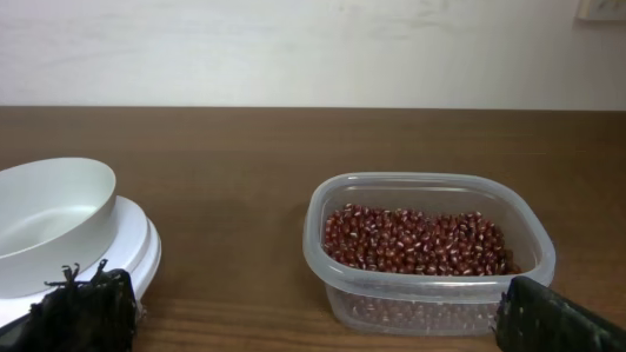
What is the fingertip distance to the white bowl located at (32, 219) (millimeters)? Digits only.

326

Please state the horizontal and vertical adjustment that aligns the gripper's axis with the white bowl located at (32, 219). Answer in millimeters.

242 left, 110 down

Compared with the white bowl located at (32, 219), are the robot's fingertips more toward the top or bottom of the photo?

bottom

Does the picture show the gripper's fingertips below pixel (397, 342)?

no

